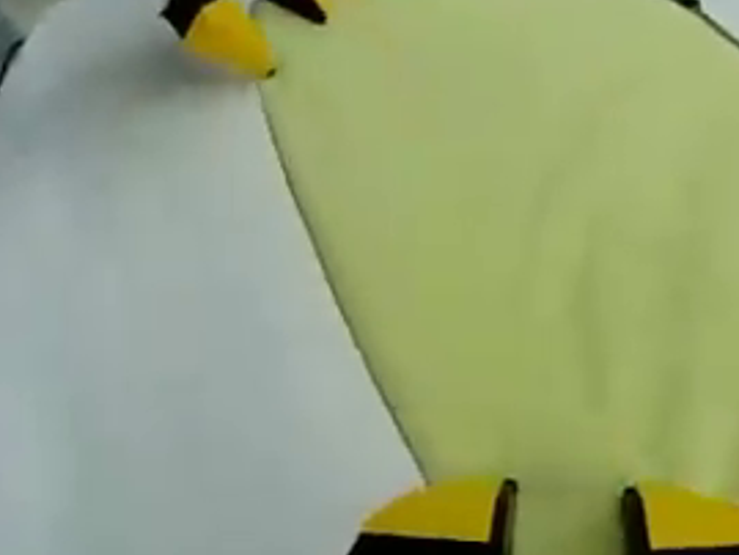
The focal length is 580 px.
Query: How far back from the lens is pixel (146, 298), in inches? Answer in JSON.
Result: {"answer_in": 7.7}
Query: How far off is pixel (103, 515) from whoever took this picture, in inches? Answer in JSON.
Result: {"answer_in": 5.7}
Query: I'd like the distance from the camera to pixel (210, 182). (in inches) Answer in JSON.
Result: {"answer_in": 9.2}
Query: I'd like the distance from the camera to pixel (207, 75). (in inches) Answer in JSON.
Result: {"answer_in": 12.0}
Query: Along the viewing direction, how far away is pixel (72, 383), in inches? Answer in JSON.
Result: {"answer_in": 7.1}
Query: Distance of pixel (413, 317) relative to pixel (146, 298), in inches? Answer in JSON.
Result: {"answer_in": 3.9}
Query: How far does the camera sit from pixel (413, 317), in inches? Answer in JSON.
Result: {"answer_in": 6.5}
